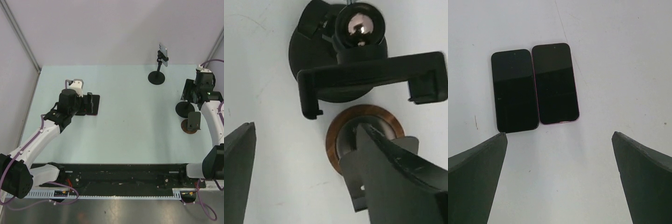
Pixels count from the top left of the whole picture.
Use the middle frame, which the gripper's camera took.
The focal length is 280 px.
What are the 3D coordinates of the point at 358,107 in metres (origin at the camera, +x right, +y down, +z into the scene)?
(0.026, -0.006, 0.328)

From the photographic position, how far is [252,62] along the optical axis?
1.046 ft

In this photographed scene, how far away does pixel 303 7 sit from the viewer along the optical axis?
0.315 metres

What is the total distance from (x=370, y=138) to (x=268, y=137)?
23.3 centimetres

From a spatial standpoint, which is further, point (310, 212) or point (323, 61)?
point (310, 212)

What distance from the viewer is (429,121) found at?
0.342 meters

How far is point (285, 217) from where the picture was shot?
34.6 cm

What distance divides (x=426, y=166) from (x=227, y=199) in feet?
0.221

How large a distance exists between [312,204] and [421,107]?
0.176m

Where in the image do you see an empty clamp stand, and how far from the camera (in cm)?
(361,77), 16.5 cm

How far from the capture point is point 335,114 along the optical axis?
0.333 meters

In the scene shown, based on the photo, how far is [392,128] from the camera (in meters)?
0.330

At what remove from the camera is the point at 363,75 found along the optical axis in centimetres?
16.5

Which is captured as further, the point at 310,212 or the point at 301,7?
the point at 310,212

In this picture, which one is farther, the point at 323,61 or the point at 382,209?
the point at 323,61

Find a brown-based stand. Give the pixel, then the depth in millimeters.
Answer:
(339, 141), 326 millimeters

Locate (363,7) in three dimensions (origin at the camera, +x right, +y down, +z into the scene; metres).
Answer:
(0.018, -0.068, 0.180)

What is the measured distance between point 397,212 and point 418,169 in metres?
0.014

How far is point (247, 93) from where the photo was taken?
0.323 meters
